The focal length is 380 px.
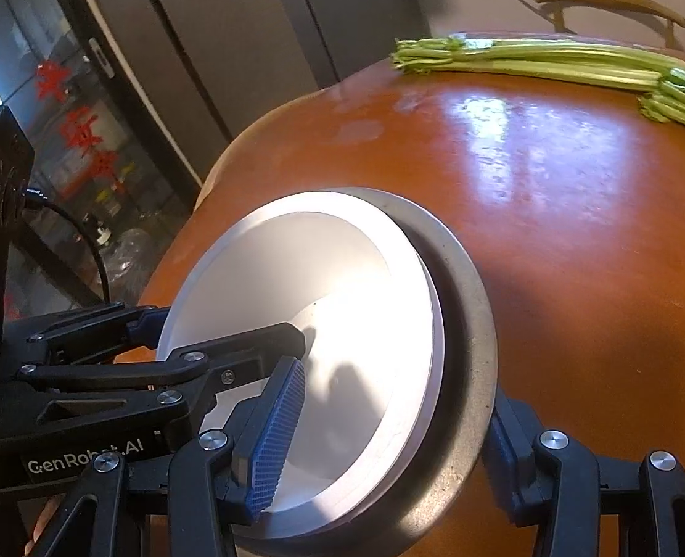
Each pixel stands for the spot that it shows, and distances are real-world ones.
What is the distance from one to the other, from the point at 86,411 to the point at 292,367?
0.064 meters

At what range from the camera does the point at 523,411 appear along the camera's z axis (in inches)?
3.35

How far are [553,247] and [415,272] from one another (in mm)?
187

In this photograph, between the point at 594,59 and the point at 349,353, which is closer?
the point at 349,353

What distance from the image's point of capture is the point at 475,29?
106.3 centimetres

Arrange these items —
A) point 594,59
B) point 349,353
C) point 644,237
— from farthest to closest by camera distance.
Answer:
point 594,59 → point 644,237 → point 349,353

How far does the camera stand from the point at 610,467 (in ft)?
0.207

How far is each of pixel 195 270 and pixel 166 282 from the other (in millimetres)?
255

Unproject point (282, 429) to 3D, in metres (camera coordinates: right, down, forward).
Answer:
(-0.017, 0.040, 0.095)

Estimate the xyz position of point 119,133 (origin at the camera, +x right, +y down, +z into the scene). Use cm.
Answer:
(-98.8, -61.0, 136.7)

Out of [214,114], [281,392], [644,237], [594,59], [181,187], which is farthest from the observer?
[181,187]

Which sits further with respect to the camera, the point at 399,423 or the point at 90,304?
the point at 90,304

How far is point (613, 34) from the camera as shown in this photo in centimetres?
77.6

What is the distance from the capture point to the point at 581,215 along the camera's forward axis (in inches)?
9.35

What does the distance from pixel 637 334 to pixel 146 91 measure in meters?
1.636

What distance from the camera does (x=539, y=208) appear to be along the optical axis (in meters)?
0.256

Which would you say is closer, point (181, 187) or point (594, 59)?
point (594, 59)

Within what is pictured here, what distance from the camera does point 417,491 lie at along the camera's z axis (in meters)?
0.079

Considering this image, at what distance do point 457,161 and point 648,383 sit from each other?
24.6 cm

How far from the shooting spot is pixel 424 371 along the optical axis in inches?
3.20

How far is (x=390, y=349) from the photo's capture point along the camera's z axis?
0.128 m

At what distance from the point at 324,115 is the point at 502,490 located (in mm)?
491

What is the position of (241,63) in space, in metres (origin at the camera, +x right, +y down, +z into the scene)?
(-0.284, -0.564, 0.872)
